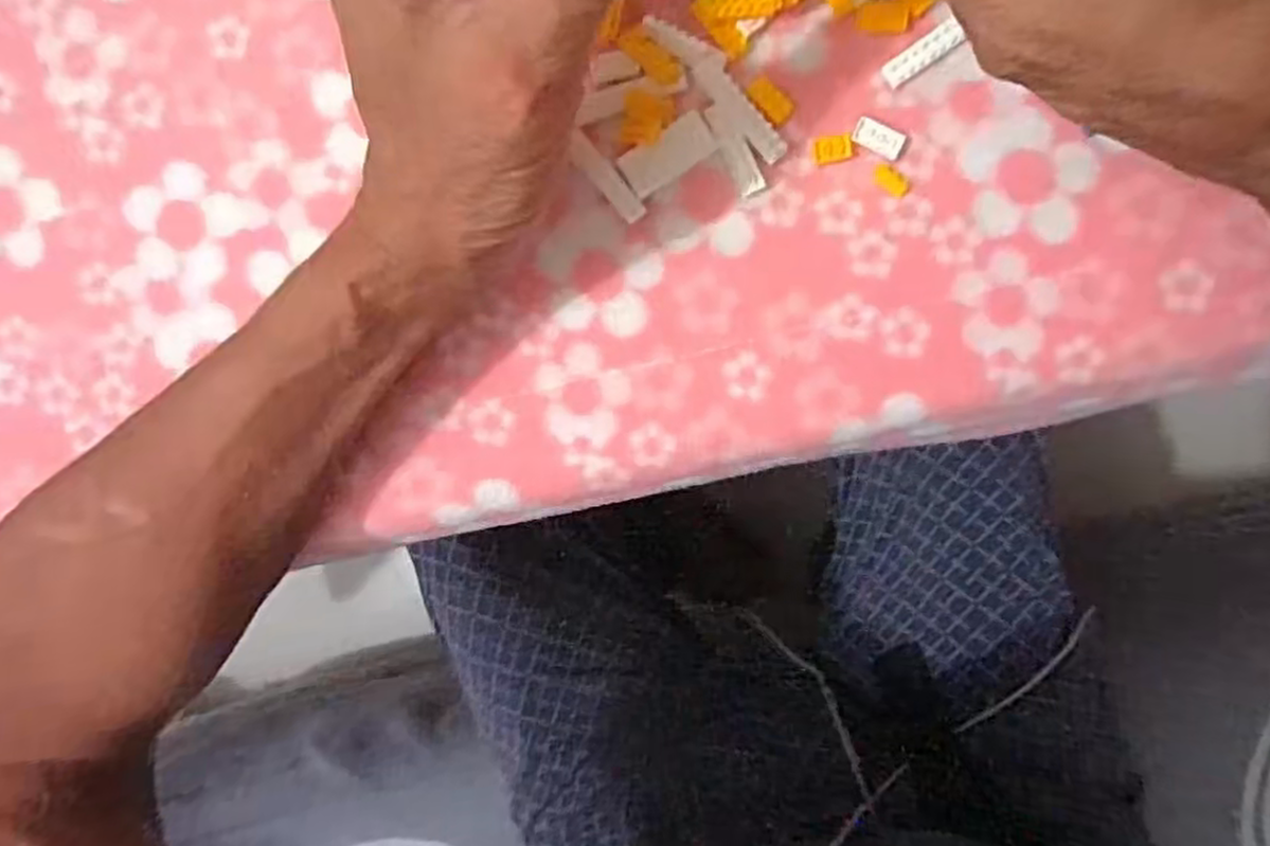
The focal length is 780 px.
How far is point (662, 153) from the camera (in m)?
0.261
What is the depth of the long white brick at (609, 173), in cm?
26.5
